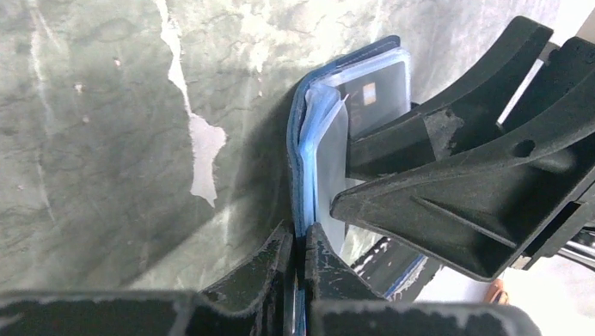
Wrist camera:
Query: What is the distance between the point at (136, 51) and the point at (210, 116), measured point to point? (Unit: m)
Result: 0.035
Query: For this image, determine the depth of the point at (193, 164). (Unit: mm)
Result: 145
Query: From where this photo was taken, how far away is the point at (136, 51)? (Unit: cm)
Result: 11.9
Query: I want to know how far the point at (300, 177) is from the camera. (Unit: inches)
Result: 5.2
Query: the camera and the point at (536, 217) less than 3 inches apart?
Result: Nope
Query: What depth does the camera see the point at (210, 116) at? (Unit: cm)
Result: 14.5
